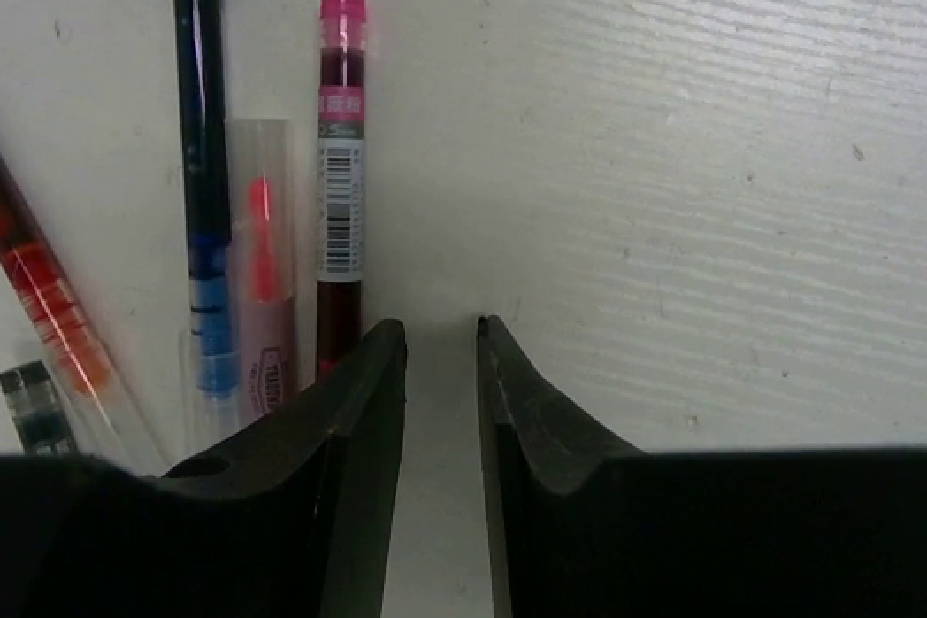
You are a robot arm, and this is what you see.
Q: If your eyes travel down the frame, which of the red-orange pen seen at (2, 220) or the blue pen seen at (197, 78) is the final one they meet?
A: The red-orange pen
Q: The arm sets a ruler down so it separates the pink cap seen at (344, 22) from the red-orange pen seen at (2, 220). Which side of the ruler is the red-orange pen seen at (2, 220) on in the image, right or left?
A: Left
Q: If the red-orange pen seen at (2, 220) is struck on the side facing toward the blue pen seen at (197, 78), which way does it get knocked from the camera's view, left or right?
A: Left
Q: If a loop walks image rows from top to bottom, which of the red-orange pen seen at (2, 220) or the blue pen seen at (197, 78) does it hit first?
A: The blue pen
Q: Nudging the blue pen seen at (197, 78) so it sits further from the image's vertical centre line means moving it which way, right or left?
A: Left
